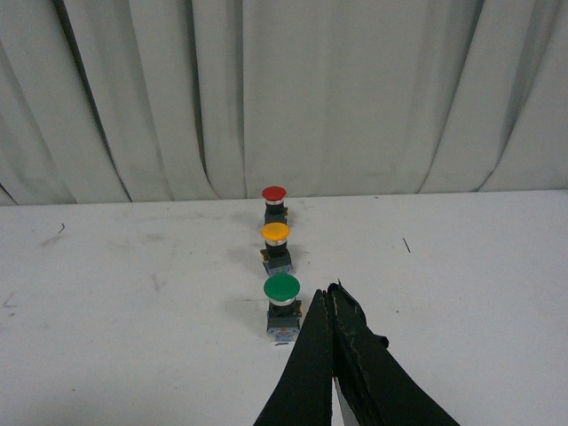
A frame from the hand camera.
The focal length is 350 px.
The green button @ (280, 287) is approximately 3.6 cm in width.
The yellow button @ (275, 231) appears at a camera distance of 45.5 cm.
The 3D distance between the red-capped button @ (272, 193) and the yellow button @ (275, 231) comes to 11.1 cm.
